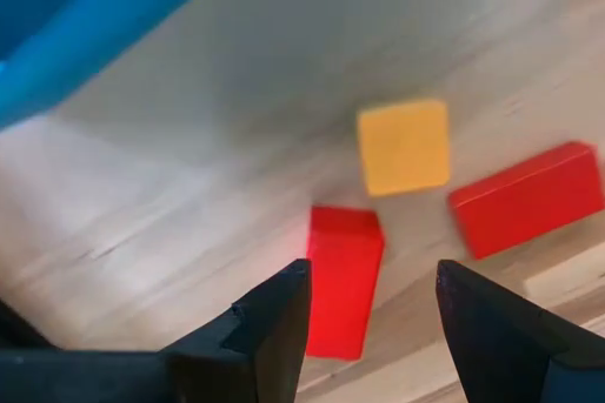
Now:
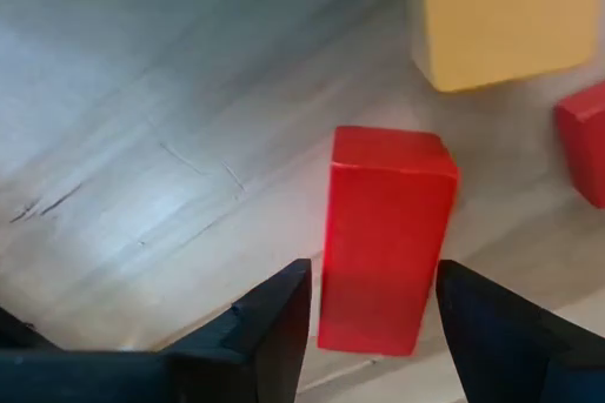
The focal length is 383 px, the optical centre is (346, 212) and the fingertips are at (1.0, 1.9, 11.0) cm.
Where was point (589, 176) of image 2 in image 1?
[468, 240]
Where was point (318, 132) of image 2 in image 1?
[297, 209]
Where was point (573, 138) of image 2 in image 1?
[458, 216]
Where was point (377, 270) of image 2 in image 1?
[338, 298]
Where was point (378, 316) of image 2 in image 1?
[340, 329]
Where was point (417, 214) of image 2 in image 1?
[360, 263]
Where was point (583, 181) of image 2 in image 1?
[466, 243]
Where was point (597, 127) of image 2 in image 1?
[471, 209]
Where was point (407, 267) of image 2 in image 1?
[355, 299]
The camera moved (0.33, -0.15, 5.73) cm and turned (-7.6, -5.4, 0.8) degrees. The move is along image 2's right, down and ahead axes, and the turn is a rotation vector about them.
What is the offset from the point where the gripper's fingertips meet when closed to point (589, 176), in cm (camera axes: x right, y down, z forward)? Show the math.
In image 1: (468, 240)
Lens distortion: small
Corrected for the turn = (468, 240) rotated by (7.6, 5.4, -0.8) degrees = (509, 187)
Shift in x = 509 − 589 = -80 px
Pixels from centre = 509 − 346 = 163 px
Depth = (focal length × move right − pixels from centre × move ahead) ÷ shift = (383 × 0.33 − 163 × 5.73) ÷ (-80) = (126.39 − 933.99) ÷ (-80) = -807.6 ÷ (-80) = 10.1 cm
Right of the camera = (x − centre x) × depth ÷ focal length = (589 − 346) × 10.1 ÷ 383 = 6.4 cm
Down from the camera = (y − centre y) × depth ÷ focal length = (176 − 212) × 10.1 ÷ 383 = -0.9 cm
Offset = (right, down, depth) − fingertips = (6.4, -0.9, 10.1) − (1.0, 1.9, 11.0) = (5.4, -2.8, -0.9) cm
If I closed now, would that point be between the fingertips? no
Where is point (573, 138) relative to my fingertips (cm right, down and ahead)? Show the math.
In image 1: (458, 216)
Lens distortion: small
Corrected for the turn = (458, 216) rotated by (7.6, 5.4, -0.8) degrees = (499, 162)
Shift in x = 499 − 573 = -74 px
Pixels from centre = 499 − 346 = 153 px
Depth = (focal length × move right − pixels from centre × move ahead) ÷ shift = (383 × 0.33 − 153 × 5.73) ÷ (-74) = (126.39 − 876.69) ÷ (-74) = -750.3 ÷ (-74) = 10.1 cm
Right of the camera = (x − centre x) × depth ÷ focal length = (573 − 346) × 10.1 ÷ 383 = 6.0 cm
Down from the camera = (y − centre y) × depth ÷ focal length = (138 − 212) × 10.1 ÷ 383 = -2.0 cm
Offset = (right, down, depth) − fingertips = (6.0, -2.0, 10.1) − (1.0, 1.9, 11.0) = (5.0, -3.9, -0.9) cm
If I closed now, would that point be between the fingertips? no
